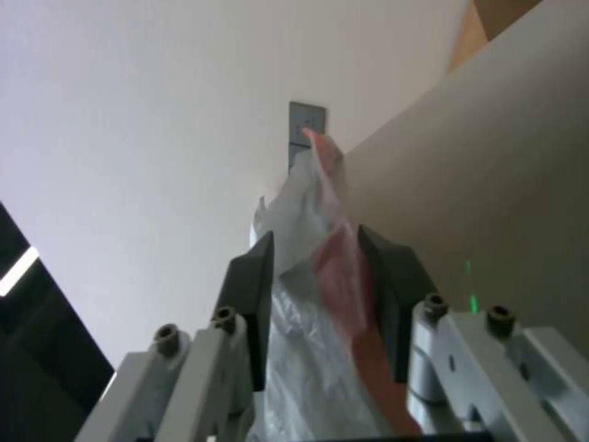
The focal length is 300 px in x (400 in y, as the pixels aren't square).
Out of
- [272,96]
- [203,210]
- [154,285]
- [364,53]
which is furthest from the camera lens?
[154,285]

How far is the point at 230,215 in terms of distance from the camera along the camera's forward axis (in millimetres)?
998

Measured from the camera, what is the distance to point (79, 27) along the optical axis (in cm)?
76.0

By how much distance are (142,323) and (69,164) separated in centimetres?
82.0

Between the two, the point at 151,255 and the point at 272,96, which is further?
the point at 151,255

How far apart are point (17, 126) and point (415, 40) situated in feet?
4.204

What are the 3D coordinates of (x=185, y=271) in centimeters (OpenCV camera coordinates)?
(-46.4, 14.8, 125.4)

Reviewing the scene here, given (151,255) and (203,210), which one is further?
(151,255)

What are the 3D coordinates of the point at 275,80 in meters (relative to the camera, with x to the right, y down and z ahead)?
(-0.050, -0.259, 0.715)

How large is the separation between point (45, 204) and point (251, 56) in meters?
1.122

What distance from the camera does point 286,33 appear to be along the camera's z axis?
0.651 metres

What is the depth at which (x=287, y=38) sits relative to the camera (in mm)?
657

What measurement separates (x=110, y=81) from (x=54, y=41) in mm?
158

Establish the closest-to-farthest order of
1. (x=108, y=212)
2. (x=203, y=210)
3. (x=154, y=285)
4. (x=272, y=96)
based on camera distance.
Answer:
(x=272, y=96) < (x=203, y=210) < (x=108, y=212) < (x=154, y=285)

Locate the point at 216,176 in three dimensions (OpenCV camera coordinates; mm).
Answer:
(-246, -112, 924)

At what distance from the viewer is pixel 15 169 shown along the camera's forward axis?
3.813ft

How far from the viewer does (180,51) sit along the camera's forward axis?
0.735 metres

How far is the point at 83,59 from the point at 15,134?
0.488 meters

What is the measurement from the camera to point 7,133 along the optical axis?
1.056m

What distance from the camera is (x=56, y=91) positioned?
2.931ft

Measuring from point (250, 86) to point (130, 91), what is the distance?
36.1cm

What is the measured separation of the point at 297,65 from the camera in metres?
0.684
